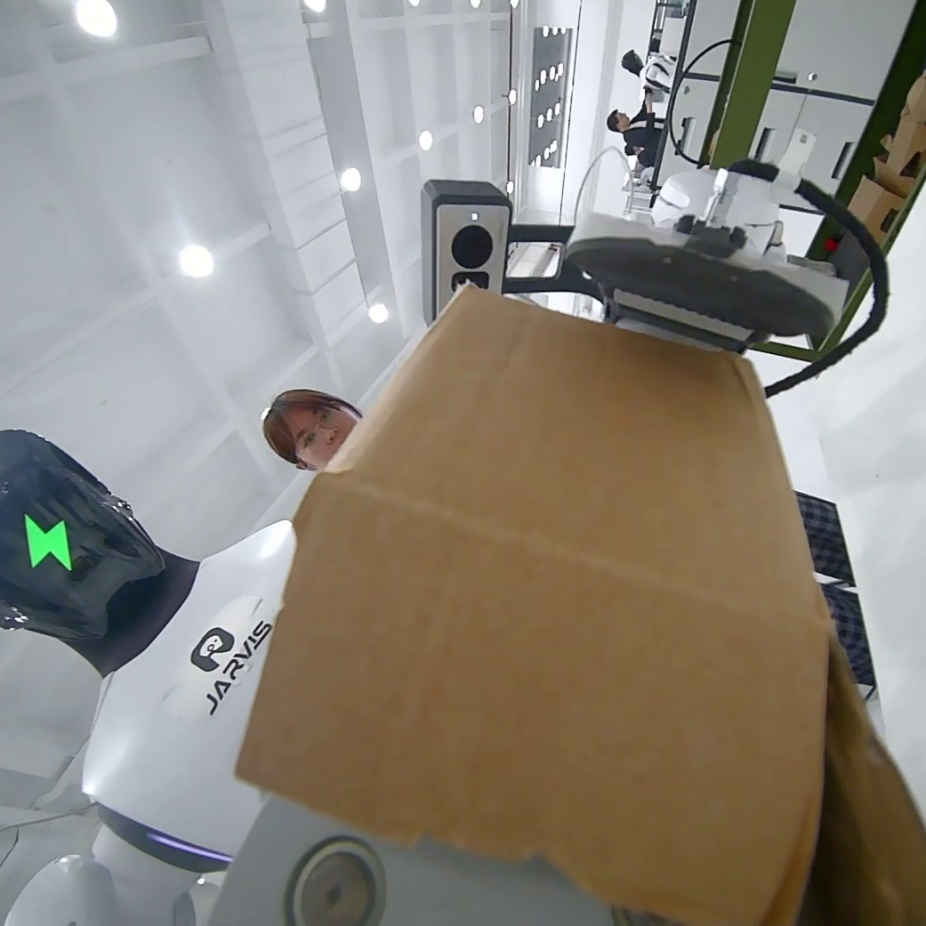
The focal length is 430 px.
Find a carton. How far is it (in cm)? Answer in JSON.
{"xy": [537, 599], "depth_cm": 5.4}
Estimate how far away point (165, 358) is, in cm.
331.9
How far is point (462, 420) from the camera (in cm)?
6.9
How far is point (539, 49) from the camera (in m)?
5.10
